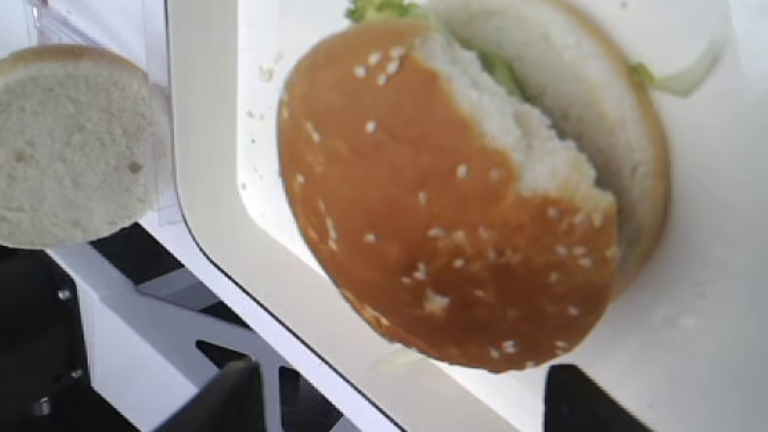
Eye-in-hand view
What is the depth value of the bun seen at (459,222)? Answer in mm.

130 millimetres

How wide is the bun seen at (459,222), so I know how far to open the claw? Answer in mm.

87 millimetres

